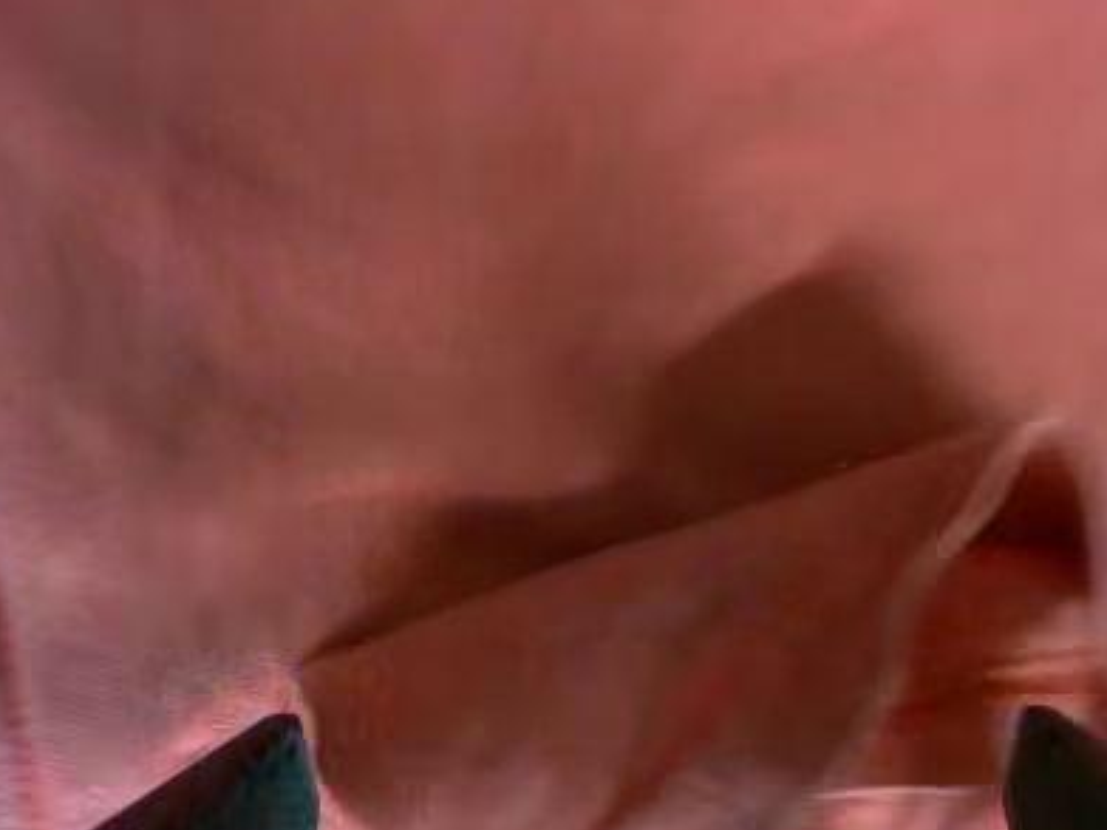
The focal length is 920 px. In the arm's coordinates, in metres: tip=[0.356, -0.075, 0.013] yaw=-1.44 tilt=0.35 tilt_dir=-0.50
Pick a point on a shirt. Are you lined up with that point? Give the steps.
Shirt: pixel (695, 635)
Where the gripper would land: (624, 671)
Gap right in the picture: about 0.010 m
Gap up in the picture: about 0.004 m
Picture right, in the arm's axes = (cos(yaw), sin(yaw)) = (cos(-1.44), sin(-1.44)) = (0.130, -0.991)
Picture up, in the arm's axes = (-sin(yaw), cos(yaw)) = (0.991, 0.130)
Move = gap right * picture right + gap up * picture up = 0.010 * (0.130, -0.991) + 0.004 * (0.991, 0.130) = (0.005, -0.009) m
Target = tip + move = (0.356, -0.075) + (0.005, -0.009) = (0.361, -0.084) m
Length of the move = sqrt(0.005^2 + (-0.009)^2) = 0.010 m
Lined up (within 0.02 m)? 0.010 < 0.02, so yes
